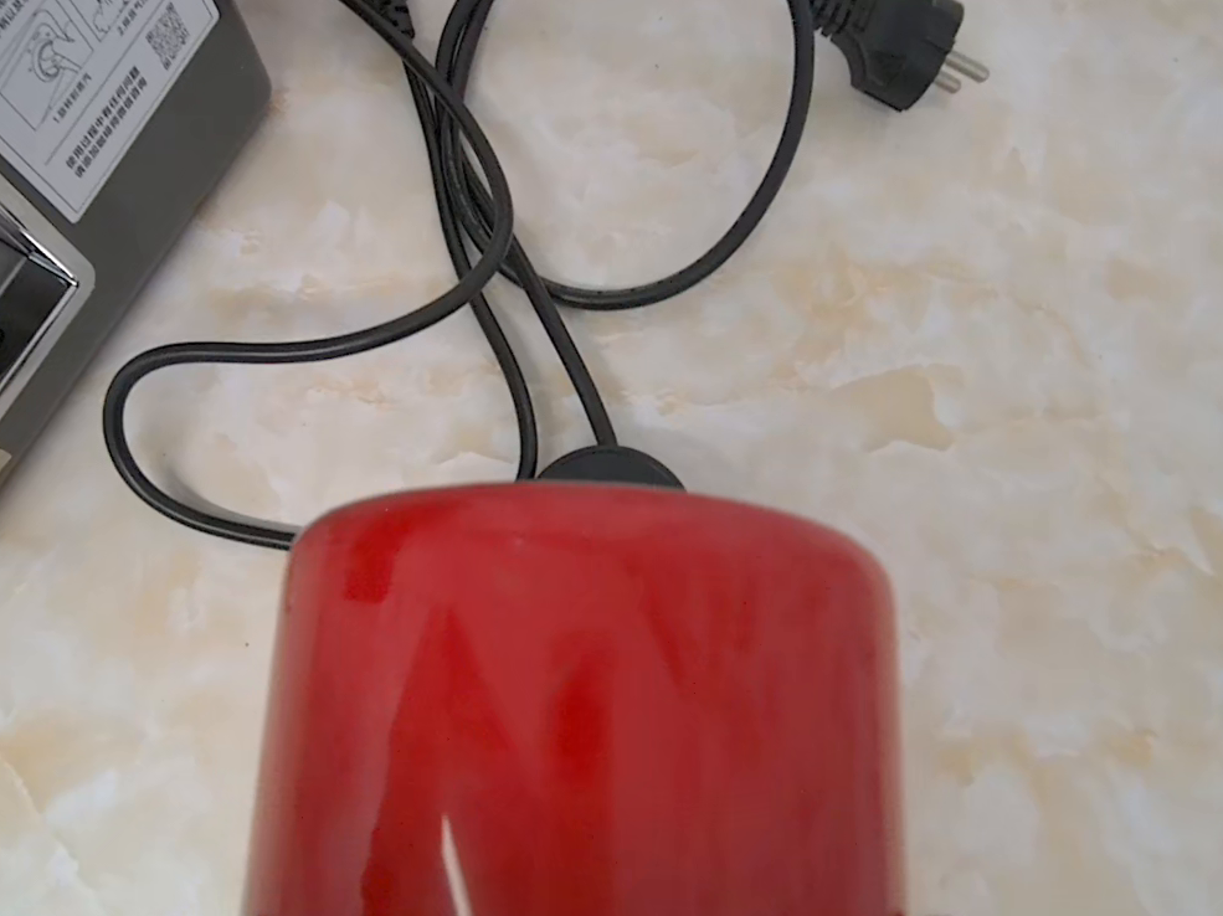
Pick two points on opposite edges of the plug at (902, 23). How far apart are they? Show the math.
True size ~ 4.4 cm
Edges: (839, 48), (960, 2)
Size in the image = sqrt((960 - 839)**2 + (48 - 2)**2) = 129 px
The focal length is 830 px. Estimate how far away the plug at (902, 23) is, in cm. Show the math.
Depth = focal length * true size / size in the image = 830 * 4.4 / 129 = 28.3 cm
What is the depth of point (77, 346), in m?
0.284
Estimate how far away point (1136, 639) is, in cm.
27.4
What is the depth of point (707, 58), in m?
0.328
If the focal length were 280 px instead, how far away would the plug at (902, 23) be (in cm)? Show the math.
Depth = focal length * true size / size in the image = 280 * 4.4 / 129 = 9.6 cm
